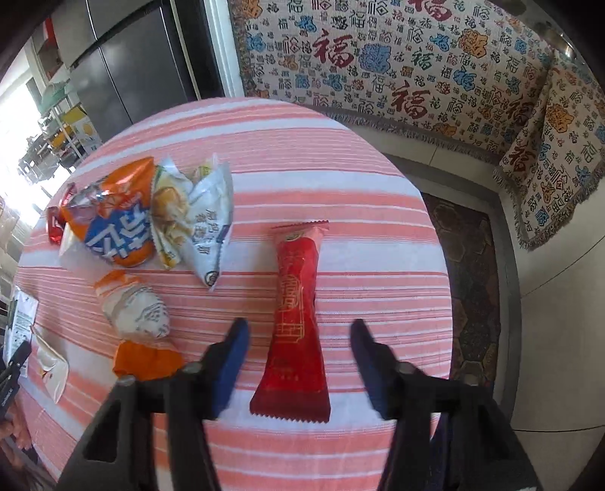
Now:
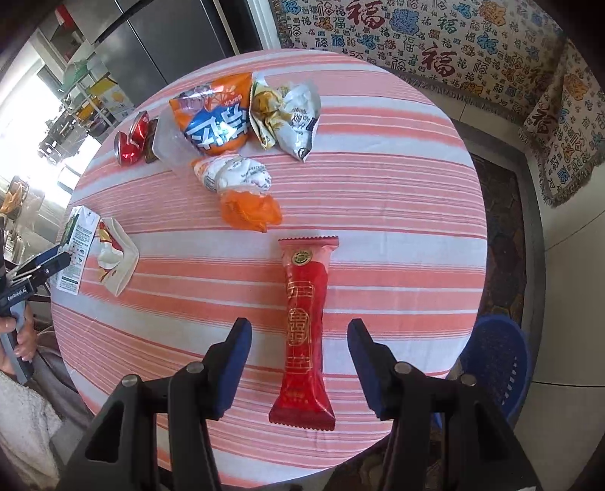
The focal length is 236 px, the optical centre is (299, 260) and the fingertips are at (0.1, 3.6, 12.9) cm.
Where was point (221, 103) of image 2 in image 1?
[116, 206]
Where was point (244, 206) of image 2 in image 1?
[138, 362]
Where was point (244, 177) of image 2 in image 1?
[138, 323]
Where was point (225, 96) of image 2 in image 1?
[119, 197]
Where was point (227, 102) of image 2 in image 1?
[124, 205]
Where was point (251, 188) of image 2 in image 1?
[145, 339]
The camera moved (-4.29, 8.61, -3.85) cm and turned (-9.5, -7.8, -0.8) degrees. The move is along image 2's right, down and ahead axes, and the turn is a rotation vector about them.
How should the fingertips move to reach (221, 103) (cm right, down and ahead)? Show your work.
In image 1: (116, 206)
Lens distortion: too large to triangulate
Estimated depth ≈ 17.6 cm
Right of the camera ≈ -7.4 cm
Down from the camera ≈ -14.9 cm
From the fingertips = (right, down, depth) - fingertips = (-7.4, -14.9, 17.6) - (0.1, 3.6, 12.9) = (-7.5, -18.5, 4.7) cm
Would the fingertips close on that exact spot? no
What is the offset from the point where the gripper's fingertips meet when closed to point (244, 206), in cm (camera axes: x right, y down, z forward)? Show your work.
In image 1: (138, 362)
Lens distortion: too large to triangulate
Estimated depth ≈ 16.6 cm
Right of the camera ≈ -4.1 cm
Down from the camera ≈ -3.9 cm
From the fingertips = (right, down, depth) - fingertips = (-4.1, -3.9, 16.6) - (0.1, 3.6, 12.9) = (-4.2, -7.5, 3.7) cm
Would the fingertips close on that exact spot? no
